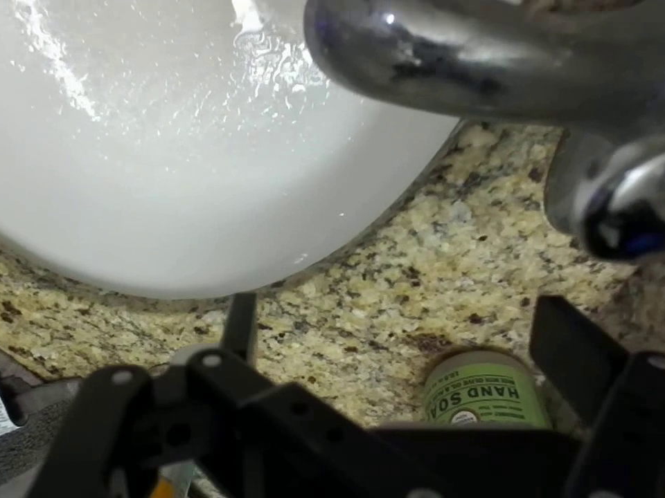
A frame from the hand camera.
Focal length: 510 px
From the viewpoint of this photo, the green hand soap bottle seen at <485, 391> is 0.28 m away.
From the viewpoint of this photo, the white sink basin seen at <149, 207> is 0.30 m away.
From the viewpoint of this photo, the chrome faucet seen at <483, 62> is 0.14 m away.
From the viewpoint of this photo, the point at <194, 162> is 0.28 m away.
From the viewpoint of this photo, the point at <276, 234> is 0.30 m away.
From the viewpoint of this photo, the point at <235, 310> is 0.14 m away.
